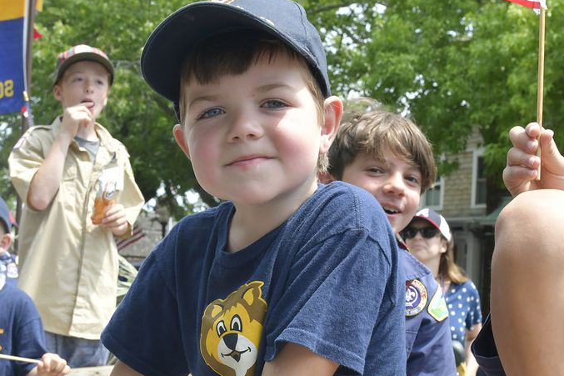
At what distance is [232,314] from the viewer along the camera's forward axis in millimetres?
1504

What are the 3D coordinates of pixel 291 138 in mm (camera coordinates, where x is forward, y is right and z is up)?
(1518, 16, 91)

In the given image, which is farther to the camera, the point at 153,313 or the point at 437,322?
the point at 437,322

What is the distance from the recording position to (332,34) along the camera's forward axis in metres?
16.8

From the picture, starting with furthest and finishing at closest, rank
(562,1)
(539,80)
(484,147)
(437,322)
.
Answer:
(484,147), (562,1), (437,322), (539,80)

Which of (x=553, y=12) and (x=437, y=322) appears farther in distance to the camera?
(x=553, y=12)

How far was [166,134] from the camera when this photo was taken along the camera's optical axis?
17631mm

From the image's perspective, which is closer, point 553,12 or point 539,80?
point 539,80

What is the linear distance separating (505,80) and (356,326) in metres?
11.4

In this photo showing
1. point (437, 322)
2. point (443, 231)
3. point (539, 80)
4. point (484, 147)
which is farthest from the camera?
point (484, 147)

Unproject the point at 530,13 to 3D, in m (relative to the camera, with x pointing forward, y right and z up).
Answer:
(11.14, 3.33, 2.32)

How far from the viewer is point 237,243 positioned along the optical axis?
5.32 ft

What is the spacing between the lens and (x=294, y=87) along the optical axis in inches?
61.0

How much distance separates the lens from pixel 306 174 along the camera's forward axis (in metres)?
1.56

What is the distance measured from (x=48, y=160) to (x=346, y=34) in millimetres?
13318

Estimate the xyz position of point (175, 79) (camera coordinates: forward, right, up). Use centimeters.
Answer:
(174, -23, 23)

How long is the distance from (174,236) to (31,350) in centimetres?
148

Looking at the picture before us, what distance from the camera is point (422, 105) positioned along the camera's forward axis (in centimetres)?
1340

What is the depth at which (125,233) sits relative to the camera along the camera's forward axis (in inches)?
162

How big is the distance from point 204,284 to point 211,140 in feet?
1.01

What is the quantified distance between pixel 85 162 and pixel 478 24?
9100 millimetres

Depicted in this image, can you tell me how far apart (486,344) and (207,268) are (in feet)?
2.04

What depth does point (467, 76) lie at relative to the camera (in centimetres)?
1247
